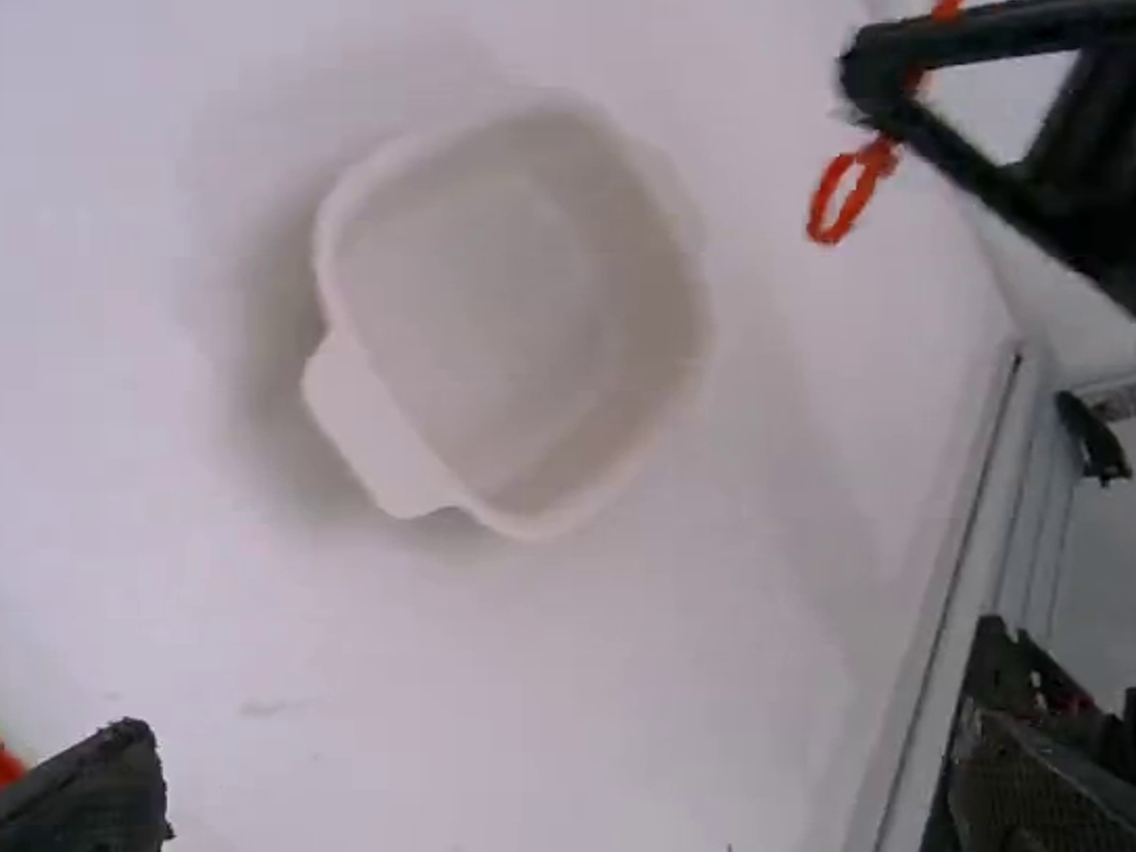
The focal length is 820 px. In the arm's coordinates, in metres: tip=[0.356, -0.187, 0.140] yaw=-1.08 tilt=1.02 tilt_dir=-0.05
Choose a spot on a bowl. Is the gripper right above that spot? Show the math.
Bowl: at (500, 330)
Spot straight below the gripper: (151, 767)
Gap right in the image ~ 0.109 m
Gap up in the image ~ 0.172 m
Image right, in the arm's axes = (cos(yaw), sin(yaw)) = (cos(-1.08), sin(-1.08)) = (0.471, -0.882)
Image up, in the arm's axes = (-sin(yaw), cos(yaw)) = (0.882, 0.471)
Move = gap right * image right + gap up * image up = 0.109 * (0.471, -0.882) + 0.172 * (0.882, 0.471) = (0.203, -0.015) m
Goal = tip + move = (0.356, -0.187) + (0.203, -0.015) = (0.559, -0.202) m
Distance to move = sqrt(0.203**2 + (-0.015)**2) = 0.204 m
Lined up (within 0.02 m)? 0.204 >= 0.02, so no
